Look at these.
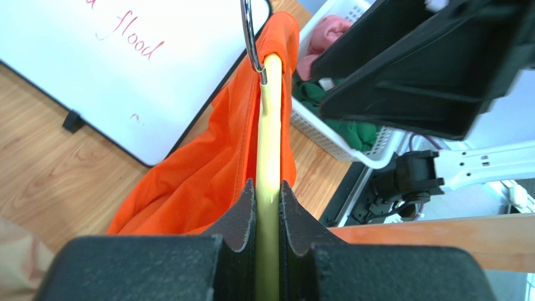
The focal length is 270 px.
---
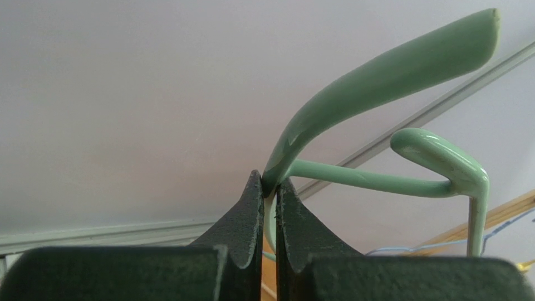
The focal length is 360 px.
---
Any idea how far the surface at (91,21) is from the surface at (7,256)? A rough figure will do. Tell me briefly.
I get 38 cm.
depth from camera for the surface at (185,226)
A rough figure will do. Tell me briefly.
The depth is 79 cm.
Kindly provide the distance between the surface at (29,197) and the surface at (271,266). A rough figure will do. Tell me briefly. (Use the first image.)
42 cm or so.
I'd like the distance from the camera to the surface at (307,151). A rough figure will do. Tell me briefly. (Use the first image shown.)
It's about 55 cm away.
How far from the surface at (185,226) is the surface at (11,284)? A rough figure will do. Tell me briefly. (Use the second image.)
It comes to 79 cm.
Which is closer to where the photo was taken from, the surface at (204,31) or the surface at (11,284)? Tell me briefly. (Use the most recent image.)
The surface at (11,284) sits closer.
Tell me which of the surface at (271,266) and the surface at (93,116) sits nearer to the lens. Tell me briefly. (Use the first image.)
The closer one is the surface at (271,266).
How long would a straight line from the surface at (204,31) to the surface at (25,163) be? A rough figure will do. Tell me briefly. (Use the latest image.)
About 26 cm.
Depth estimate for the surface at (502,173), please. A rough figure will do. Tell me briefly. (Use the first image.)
The camera is 39 cm from the surface at (502,173).
